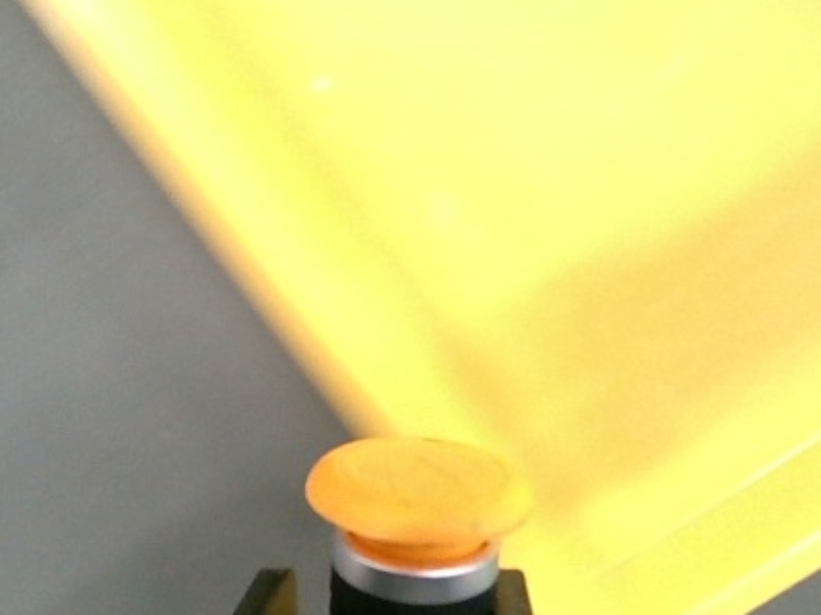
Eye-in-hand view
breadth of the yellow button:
36 millimeters.
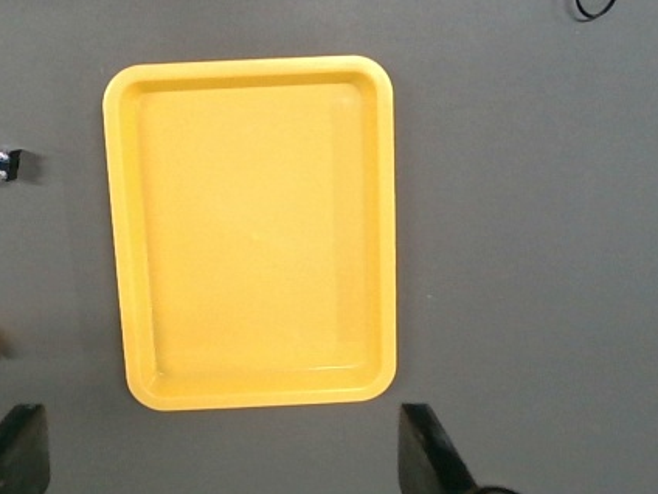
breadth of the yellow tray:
262 millimeters.
